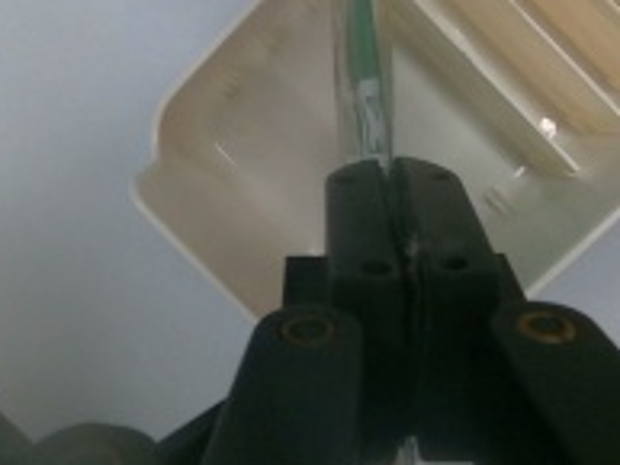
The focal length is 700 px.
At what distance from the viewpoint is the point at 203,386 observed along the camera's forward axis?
355 mm

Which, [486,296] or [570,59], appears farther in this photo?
[570,59]

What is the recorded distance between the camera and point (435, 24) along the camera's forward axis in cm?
29.8

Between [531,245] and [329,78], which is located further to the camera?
[329,78]

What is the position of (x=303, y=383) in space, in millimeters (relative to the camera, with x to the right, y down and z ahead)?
(-1, 14, 67)

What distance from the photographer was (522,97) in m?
0.307

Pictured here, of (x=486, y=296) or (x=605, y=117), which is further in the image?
(x=605, y=117)

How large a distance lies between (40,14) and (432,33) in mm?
181

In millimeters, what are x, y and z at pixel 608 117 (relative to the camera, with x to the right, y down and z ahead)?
(122, -47, 279)

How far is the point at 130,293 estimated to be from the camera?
0.347m

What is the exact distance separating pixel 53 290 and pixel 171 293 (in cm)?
6.0

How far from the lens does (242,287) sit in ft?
0.862

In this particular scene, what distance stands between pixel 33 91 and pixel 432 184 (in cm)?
26.9

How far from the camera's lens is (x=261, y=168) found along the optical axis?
0.326 metres

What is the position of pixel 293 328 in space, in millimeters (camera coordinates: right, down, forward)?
(-2, 10, 76)

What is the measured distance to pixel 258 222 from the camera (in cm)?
32.7

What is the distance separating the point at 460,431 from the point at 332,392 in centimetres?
2.6

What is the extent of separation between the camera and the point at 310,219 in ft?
1.082

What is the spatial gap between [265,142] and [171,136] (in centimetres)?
4.8

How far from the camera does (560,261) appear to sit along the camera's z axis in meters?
0.239

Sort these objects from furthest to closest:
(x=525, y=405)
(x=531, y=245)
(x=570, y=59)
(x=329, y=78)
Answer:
1. (x=329, y=78)
2. (x=570, y=59)
3. (x=531, y=245)
4. (x=525, y=405)

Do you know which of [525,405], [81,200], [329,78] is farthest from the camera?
[81,200]

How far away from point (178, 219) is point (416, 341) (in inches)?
7.19
